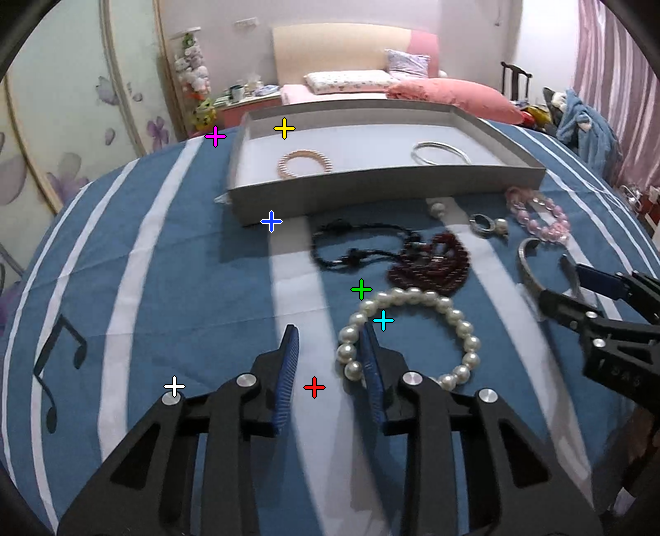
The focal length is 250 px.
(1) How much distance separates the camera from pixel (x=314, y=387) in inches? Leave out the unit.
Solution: 4.4
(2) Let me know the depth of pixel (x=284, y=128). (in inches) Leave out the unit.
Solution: 11.7
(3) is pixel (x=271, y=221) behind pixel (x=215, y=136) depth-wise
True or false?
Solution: False.
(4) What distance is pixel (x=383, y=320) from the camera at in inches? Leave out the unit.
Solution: 5.2
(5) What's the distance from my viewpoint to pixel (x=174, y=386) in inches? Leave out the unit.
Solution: 4.2
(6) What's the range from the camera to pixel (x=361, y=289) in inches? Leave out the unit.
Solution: 5.7
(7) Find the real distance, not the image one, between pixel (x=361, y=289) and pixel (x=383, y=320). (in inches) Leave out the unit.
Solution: 0.9
